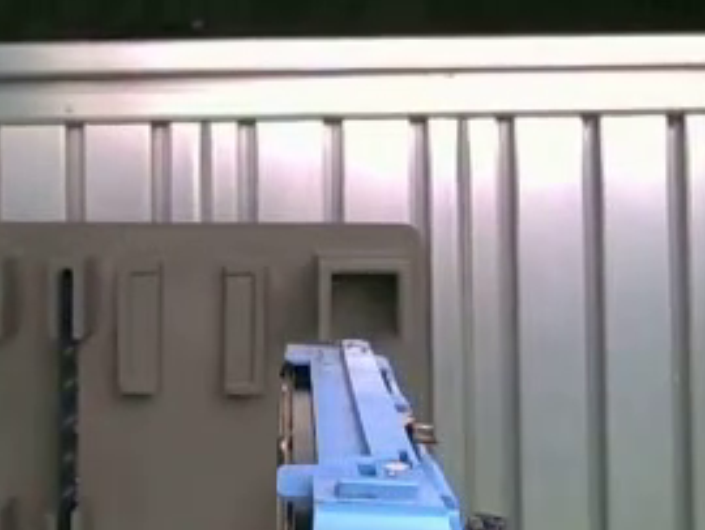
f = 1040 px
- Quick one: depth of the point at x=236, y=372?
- 46.3 centimeters
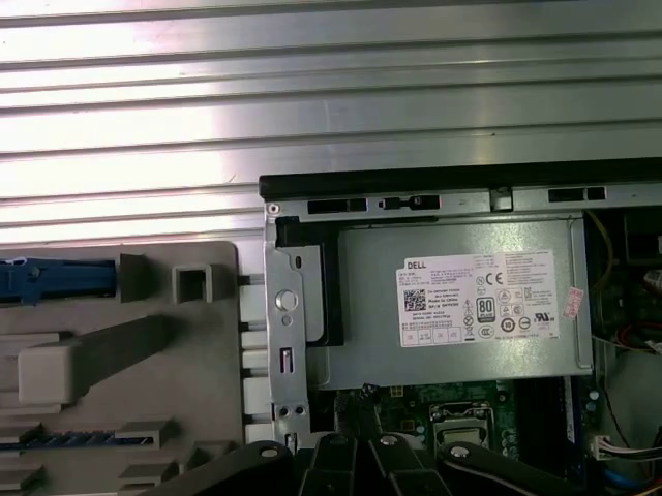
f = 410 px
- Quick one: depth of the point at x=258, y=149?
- 35.6 centimeters
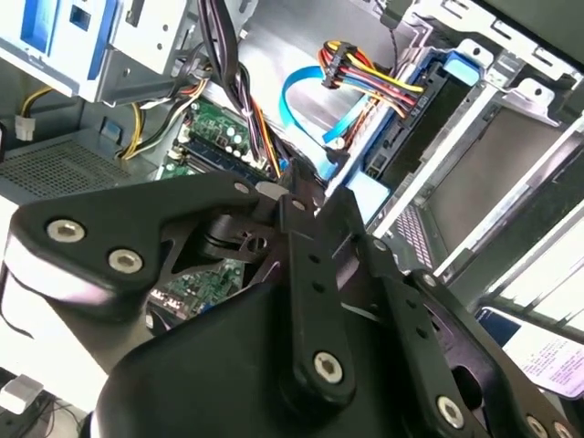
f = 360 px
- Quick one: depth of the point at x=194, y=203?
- 9.3 centimeters
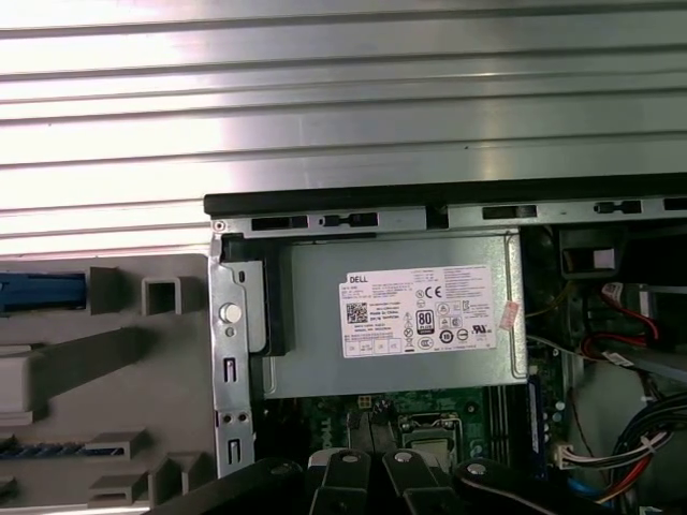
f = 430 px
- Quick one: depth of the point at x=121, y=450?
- 33.8 centimeters
